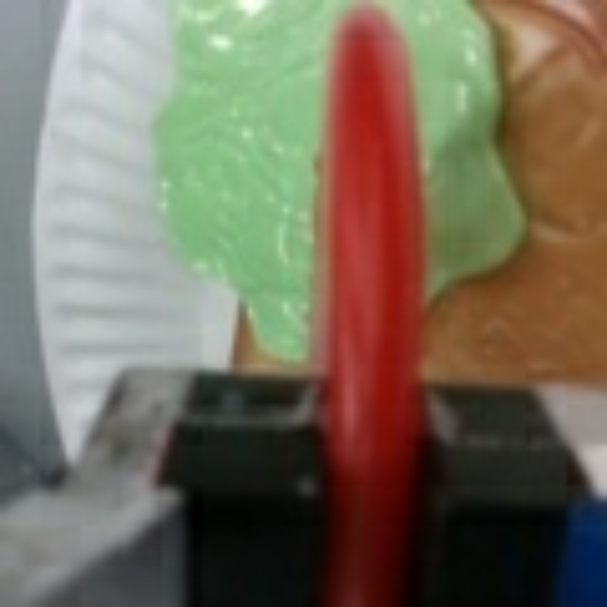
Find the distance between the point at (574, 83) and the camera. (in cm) 10.4 centimetres.
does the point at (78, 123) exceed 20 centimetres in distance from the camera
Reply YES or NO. NO.
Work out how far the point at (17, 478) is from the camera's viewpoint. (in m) 0.227 metres.
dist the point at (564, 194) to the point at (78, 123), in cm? 10.1 centimetres.
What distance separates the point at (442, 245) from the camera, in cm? 11.4 centimetres.
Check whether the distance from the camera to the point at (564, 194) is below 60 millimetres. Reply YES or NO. NO.
